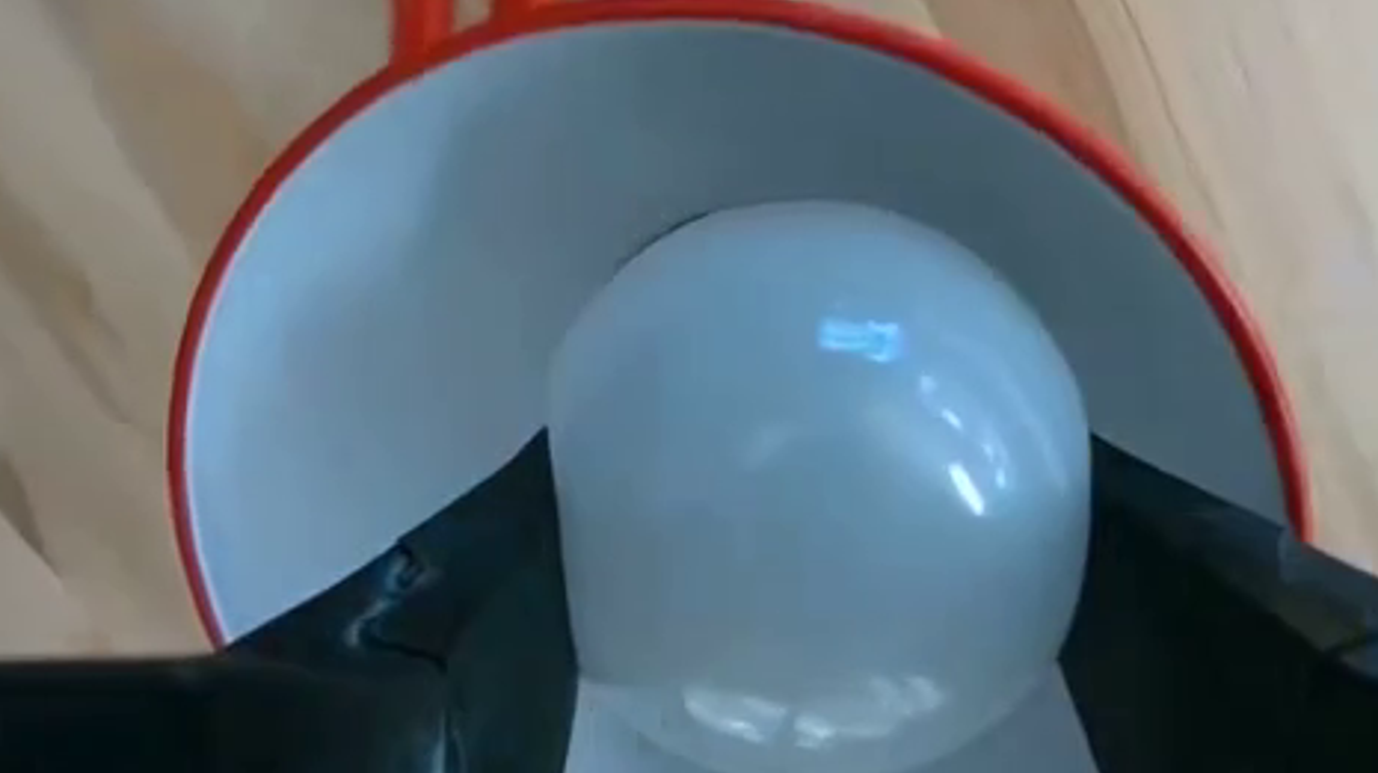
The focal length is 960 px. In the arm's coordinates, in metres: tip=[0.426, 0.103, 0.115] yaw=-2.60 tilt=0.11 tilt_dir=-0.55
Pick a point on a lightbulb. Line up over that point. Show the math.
Lightbulb: at (819, 472)
Going straight down, the gripper lands at: (819, 459)
Error right in the picture ≈ -0.002 m
Error up in the picture ≈ 0.009 m
Picture right, in the arm's axes = (cos(yaw), sin(yaw)) = (cos(-2.60), sin(-2.60)) = (-0.857, -0.516)
Picture up, in the arm's axes = (-sin(yaw), cos(yaw)) = (0.516, -0.857)
Move = error right · picture right + error up · picture up = -0.002 · (-0.857, -0.516) + 0.009 · (0.516, -0.857) = (0.006, -0.007) m
Goal = tip + move = (0.426, 0.103) + (0.006, -0.007) = (0.432, 0.096) m
Length of the move = √(0.006² + (-0.007)²) = 0.009 m
Lined up before moving (within 0.02 m)? 0.009 < 0.02, so yes
